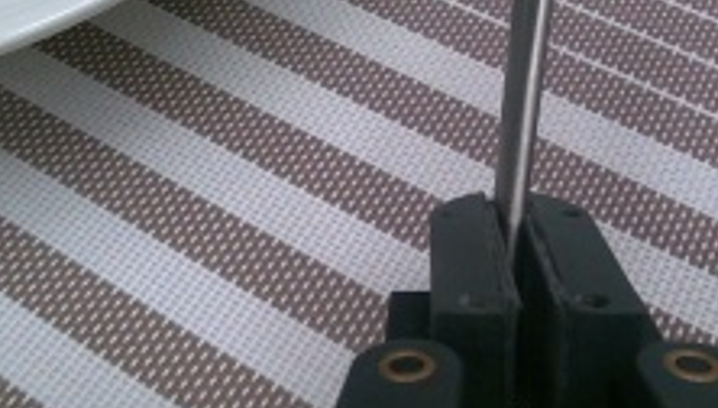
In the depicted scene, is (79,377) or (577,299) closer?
(577,299)

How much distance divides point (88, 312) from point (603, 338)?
0.096 metres

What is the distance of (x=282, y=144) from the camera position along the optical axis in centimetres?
14.6

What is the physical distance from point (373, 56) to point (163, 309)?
6.8 centimetres

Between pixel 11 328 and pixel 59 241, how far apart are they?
0.018 m

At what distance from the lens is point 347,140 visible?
145 mm

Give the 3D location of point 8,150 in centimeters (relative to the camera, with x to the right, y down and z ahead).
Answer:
(-7.0, -1.1, 15.2)

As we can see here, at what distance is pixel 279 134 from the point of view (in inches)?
5.80

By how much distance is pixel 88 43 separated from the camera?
163mm

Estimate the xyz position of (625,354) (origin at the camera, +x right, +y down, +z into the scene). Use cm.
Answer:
(2.8, 1.6, 7.2)

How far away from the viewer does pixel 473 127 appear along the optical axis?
5.67 inches

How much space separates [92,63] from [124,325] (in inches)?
2.44

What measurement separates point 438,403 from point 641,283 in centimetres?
7.6

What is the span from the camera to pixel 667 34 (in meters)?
0.151

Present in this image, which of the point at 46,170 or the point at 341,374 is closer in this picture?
the point at 341,374

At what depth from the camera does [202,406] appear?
12.3 cm

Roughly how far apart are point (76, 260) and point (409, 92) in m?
0.073

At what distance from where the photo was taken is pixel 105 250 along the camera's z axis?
0.139 meters

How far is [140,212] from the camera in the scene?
0.142 meters

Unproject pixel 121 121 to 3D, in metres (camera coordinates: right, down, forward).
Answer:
(-0.049, -0.017, 0.153)

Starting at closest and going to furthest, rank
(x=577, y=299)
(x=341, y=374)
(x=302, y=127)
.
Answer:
(x=577, y=299) → (x=341, y=374) → (x=302, y=127)

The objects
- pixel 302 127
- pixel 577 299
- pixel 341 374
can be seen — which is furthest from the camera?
pixel 302 127

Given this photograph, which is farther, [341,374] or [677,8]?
[677,8]
